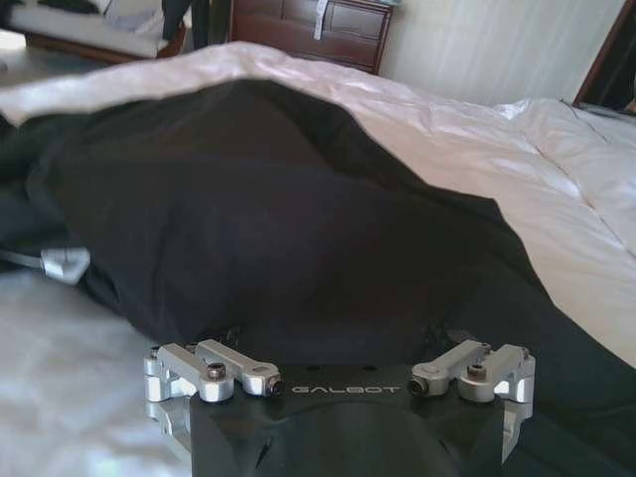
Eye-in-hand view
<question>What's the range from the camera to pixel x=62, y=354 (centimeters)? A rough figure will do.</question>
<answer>about 26 cm</answer>
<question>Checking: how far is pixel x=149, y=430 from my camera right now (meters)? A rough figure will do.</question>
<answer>about 0.23 m</answer>
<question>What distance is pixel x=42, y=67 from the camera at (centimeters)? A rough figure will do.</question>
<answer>about 311 cm</answer>
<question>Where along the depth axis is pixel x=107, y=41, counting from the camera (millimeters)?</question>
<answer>about 2838 mm</answer>
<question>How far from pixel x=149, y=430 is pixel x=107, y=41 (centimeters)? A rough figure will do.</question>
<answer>about 337 cm</answer>
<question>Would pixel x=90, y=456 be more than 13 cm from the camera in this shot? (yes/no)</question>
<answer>yes</answer>
